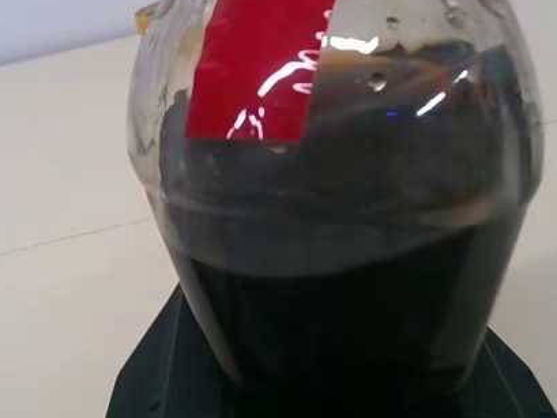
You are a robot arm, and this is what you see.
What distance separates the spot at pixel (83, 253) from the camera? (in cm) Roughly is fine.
24 centimeters.

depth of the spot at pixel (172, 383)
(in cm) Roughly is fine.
6 centimeters.

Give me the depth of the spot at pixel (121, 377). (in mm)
65 millimeters.

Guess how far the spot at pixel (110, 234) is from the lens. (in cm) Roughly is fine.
25 centimeters.

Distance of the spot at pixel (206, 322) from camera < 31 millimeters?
No.

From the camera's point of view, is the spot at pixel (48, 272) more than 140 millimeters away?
Yes.

